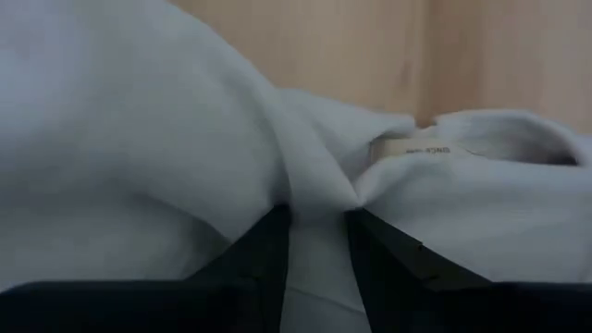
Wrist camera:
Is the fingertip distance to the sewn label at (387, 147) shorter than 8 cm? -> Yes
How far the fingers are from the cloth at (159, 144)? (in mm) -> Approximately 62 mm
